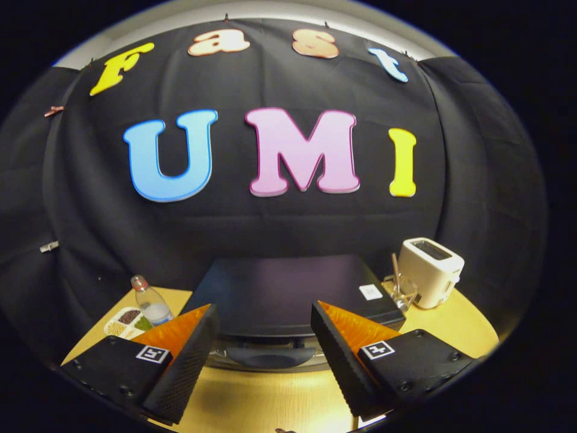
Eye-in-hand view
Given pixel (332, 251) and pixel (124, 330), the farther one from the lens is pixel (332, 251).
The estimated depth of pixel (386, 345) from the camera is 7 centimeters.
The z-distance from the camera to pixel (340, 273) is 37 centimeters.
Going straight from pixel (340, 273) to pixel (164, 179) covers 58 centimeters.
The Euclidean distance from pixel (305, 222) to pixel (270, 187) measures 17 centimeters.
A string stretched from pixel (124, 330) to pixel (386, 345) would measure 58 centimeters.
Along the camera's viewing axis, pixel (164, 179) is 52 centimeters out.
